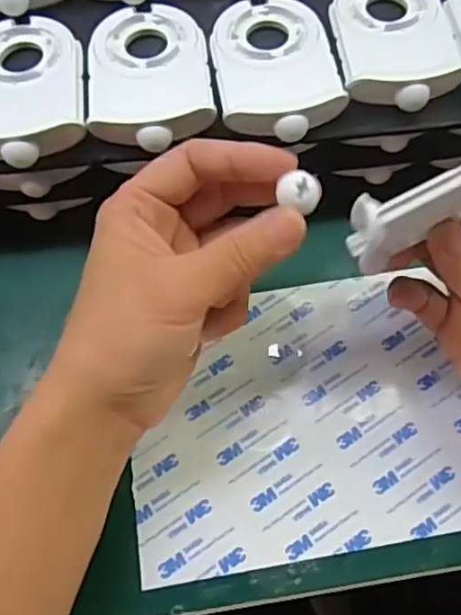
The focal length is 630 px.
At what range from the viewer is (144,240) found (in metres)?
0.252

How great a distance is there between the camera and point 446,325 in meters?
0.292

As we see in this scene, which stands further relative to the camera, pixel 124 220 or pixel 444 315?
pixel 444 315

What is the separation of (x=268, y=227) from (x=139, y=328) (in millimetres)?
61

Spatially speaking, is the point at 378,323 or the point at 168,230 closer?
the point at 168,230

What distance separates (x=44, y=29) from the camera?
1.102 ft

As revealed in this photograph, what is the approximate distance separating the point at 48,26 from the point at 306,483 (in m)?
0.264

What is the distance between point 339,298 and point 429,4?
0.156 meters

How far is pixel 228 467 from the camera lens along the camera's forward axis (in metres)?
0.307

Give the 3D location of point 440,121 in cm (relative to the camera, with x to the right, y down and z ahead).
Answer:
(10.5, -9.2, 31.0)

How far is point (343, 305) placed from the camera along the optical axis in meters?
0.332

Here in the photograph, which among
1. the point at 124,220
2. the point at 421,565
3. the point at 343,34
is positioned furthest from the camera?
the point at 343,34

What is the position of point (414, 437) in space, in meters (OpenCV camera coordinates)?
(0.091, 0.064, 0.302)

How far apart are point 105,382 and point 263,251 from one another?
7.7cm

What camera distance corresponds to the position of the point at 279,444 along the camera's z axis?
0.308 meters

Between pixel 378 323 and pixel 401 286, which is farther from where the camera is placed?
pixel 378 323

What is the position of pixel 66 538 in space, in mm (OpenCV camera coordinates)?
(-65, 93, 258)

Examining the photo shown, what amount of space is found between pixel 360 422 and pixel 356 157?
0.147 m

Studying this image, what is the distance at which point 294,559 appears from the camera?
28.8 cm

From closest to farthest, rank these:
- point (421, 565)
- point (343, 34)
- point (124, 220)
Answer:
point (124, 220), point (421, 565), point (343, 34)

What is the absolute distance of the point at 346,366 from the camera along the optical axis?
32.0 cm

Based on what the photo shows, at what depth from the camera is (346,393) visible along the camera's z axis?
0.315 metres

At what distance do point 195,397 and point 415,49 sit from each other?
0.204 metres
